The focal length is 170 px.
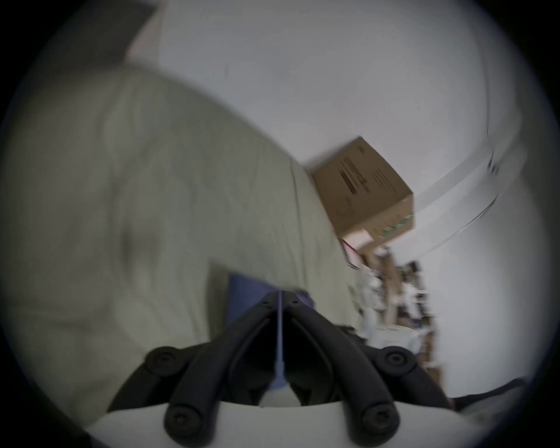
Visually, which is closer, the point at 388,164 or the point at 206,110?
the point at 206,110

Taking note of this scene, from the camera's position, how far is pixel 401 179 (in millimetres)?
734

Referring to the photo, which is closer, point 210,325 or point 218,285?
point 210,325

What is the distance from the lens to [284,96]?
0.745 metres

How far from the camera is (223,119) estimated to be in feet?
1.914

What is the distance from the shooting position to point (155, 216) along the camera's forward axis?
203mm

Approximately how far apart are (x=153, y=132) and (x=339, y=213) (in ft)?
3.093

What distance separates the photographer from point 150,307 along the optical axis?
14.0cm

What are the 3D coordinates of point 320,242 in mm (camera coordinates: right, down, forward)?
(159, 69, 644)

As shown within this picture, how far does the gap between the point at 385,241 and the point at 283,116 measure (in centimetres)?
110.3

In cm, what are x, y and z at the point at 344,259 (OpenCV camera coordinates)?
(34.0, 18.1, 81.9)

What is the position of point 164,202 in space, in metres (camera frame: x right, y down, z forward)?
(-0.187, -0.036, 0.226)

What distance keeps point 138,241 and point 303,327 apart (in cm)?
22.2

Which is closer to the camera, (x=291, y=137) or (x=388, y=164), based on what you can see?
(x=388, y=164)

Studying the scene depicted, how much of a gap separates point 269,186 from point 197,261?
381mm

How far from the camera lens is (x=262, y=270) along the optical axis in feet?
1.056

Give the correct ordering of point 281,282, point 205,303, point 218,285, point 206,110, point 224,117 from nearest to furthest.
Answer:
point 205,303
point 218,285
point 281,282
point 206,110
point 224,117

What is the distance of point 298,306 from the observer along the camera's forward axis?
0.283ft

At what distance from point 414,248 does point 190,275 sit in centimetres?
317.3

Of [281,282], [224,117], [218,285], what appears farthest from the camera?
[224,117]

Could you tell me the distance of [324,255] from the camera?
610mm

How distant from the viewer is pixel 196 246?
0.774 ft

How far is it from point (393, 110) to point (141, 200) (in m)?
1.442
